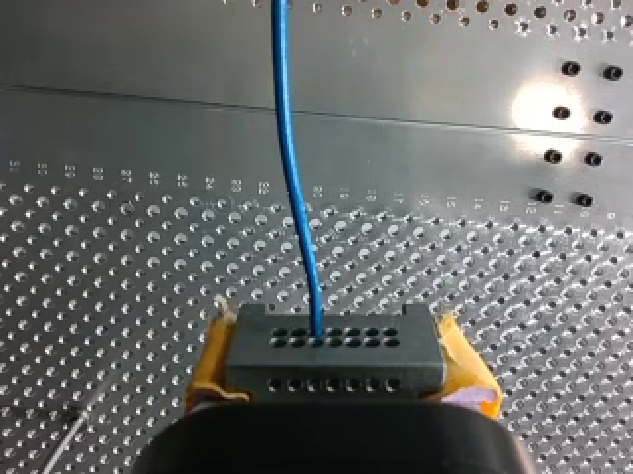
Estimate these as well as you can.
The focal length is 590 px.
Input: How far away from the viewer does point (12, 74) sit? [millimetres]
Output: approximately 417 mm
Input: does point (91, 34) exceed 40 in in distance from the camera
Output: no
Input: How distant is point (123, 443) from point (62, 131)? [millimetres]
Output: approximately 260 mm
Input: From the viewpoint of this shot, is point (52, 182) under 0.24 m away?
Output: no
